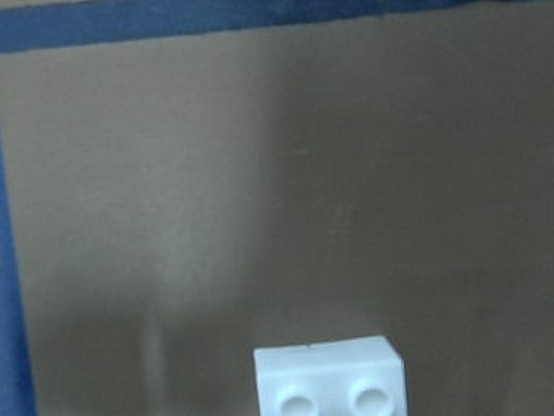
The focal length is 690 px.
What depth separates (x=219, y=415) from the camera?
0.552 feet

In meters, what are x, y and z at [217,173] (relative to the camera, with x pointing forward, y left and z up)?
(0.163, 0.014, 0.008)

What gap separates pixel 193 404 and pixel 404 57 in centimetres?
9.7

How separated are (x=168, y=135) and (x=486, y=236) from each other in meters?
0.08

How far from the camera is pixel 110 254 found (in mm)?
163

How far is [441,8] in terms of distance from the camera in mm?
162

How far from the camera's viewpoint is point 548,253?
168 millimetres

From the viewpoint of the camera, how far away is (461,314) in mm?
169

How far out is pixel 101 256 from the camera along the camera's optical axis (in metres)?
0.16

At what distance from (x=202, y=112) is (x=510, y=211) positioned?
0.08 m

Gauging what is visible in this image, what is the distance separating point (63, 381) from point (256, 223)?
0.202 ft

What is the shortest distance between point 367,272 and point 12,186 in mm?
87

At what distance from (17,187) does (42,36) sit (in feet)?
0.12

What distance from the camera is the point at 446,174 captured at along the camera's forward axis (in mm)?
165

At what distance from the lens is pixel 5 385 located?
0.16 metres

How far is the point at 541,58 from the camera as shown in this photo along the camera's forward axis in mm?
164

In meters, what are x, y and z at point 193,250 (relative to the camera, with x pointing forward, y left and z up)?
(0.164, 0.020, -0.010)

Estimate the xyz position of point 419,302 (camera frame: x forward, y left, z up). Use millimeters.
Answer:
(168, -34, -23)
